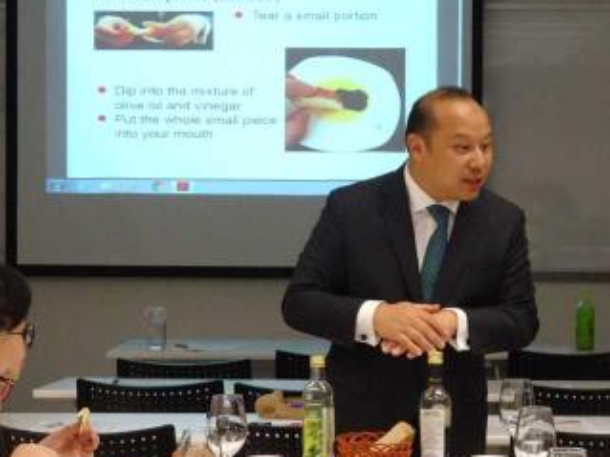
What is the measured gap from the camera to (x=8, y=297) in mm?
3035

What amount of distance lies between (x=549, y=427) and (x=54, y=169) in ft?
18.9

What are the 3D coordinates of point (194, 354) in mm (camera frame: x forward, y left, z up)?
(7829, 516, -587)

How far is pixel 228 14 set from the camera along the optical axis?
8.88m

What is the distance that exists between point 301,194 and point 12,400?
2.07 metres

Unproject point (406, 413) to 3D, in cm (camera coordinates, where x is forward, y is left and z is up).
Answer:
(460, -28, -51)

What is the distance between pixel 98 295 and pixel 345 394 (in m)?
4.74

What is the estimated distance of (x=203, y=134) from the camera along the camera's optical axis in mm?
8899

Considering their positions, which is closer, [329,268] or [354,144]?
[329,268]

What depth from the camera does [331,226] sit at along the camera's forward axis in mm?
4774

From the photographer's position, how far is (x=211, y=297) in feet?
30.2

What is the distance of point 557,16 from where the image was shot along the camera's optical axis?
9.01 meters

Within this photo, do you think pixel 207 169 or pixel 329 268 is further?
pixel 207 169

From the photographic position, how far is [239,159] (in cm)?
891

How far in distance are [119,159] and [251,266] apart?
2.98ft

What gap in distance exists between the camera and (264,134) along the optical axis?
888 centimetres

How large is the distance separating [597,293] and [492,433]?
11.8 ft

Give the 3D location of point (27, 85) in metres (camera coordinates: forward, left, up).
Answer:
(8.99, 1.47, 0.76)

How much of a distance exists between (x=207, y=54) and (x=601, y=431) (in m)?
4.31

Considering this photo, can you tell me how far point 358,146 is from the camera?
28.9ft

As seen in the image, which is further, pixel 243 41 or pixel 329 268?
pixel 243 41
